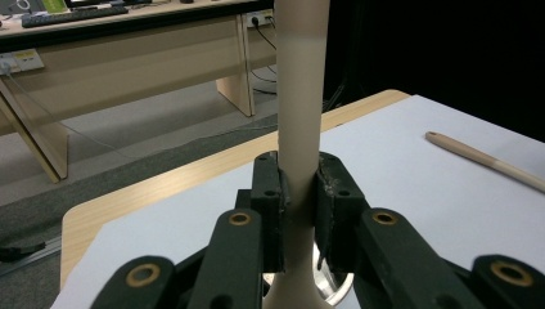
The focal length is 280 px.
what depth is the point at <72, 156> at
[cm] roughly 171.2 centimeters
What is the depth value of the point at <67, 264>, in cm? roughly 37.3 centimeters
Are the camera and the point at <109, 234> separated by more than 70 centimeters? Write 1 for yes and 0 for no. 0
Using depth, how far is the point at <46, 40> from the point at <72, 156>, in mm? roughly 1094 millimeters
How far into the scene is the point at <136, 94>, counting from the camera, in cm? roughly 151.9 centimeters
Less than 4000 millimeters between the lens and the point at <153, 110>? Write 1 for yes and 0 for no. 1
